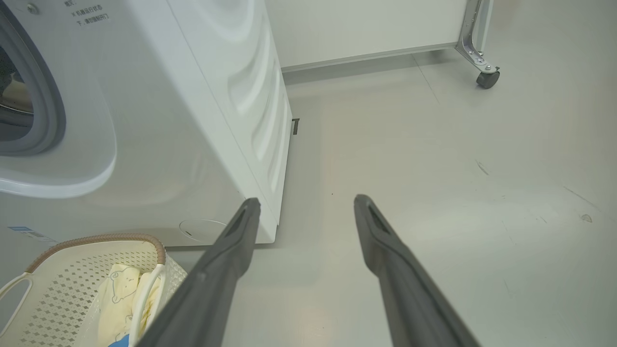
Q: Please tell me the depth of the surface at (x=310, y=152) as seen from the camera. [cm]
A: about 64.2 cm
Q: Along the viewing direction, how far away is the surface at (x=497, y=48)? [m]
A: about 0.843 m
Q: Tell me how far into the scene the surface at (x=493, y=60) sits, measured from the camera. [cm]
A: about 80.1 cm
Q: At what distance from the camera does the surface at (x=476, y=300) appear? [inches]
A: about 14.2 in
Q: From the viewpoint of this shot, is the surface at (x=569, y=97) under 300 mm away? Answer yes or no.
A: no
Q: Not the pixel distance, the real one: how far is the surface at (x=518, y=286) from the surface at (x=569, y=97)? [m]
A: about 0.616 m
